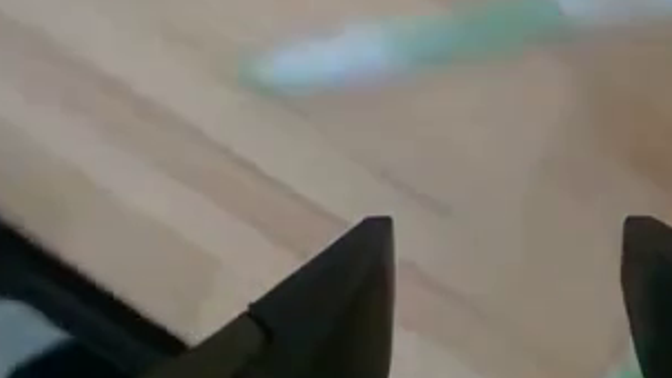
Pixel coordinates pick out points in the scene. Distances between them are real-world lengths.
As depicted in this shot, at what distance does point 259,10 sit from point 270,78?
1.02 inches

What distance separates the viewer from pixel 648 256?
0.302 ft

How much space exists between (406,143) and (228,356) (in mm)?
199

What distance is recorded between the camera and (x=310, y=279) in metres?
0.083

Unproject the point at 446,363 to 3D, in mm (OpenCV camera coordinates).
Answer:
(44, 68, 284)

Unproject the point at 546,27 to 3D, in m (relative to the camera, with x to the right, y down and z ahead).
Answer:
(0.069, -0.053, 0.228)

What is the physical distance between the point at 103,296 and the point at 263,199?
100 millimetres

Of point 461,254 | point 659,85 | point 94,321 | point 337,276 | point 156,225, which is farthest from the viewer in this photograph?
point 94,321

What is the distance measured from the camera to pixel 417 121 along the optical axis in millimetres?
257

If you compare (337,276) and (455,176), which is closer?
(337,276)

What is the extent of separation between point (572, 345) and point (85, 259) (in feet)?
0.701

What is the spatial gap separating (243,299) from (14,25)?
5.85 inches

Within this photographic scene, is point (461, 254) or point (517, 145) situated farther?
point (461, 254)

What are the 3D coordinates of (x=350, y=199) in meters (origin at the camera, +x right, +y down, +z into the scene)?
(0.006, 0.003, 0.278)

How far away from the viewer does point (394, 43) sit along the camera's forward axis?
0.251 meters

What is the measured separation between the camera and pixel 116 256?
334 millimetres

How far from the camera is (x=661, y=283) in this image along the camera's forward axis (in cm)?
8.7

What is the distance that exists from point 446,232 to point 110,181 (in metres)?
0.147

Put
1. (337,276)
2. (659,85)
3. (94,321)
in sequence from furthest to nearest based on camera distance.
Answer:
1. (94,321)
2. (659,85)
3. (337,276)

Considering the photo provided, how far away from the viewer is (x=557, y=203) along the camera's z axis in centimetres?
24.5

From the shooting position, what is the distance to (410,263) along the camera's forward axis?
276 mm

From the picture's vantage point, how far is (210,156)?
298 mm

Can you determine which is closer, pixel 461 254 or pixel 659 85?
pixel 659 85
